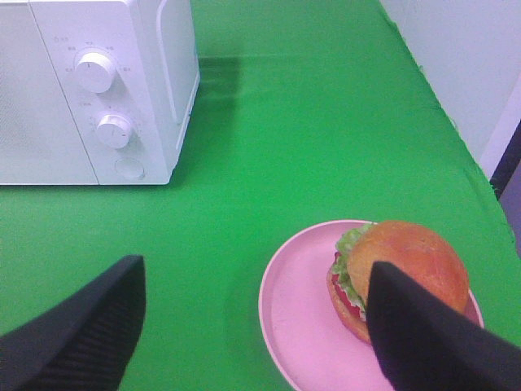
What's the distance from the claw tips to the burger at (411, 255)?

25.5 cm

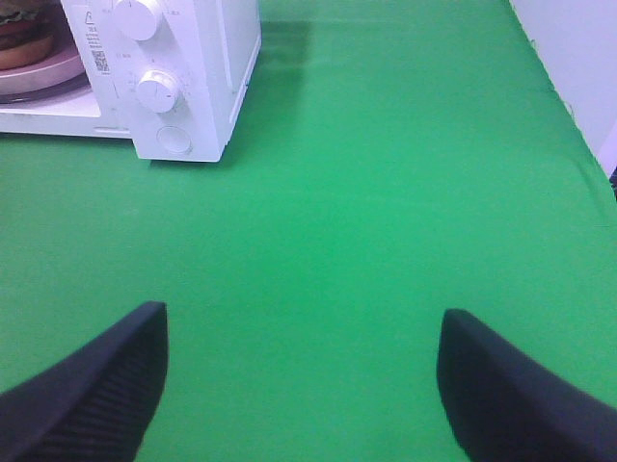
What's the distance from the claw tips to the microwave at (193, 67)?

39.0 cm

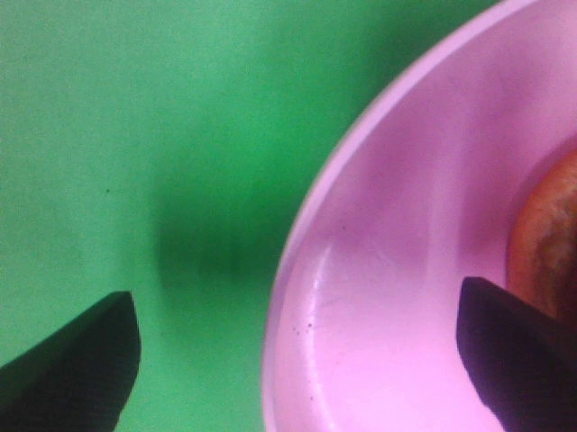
What's the distance from the claw tips to the pink plate at (398, 297)?

3.6 cm

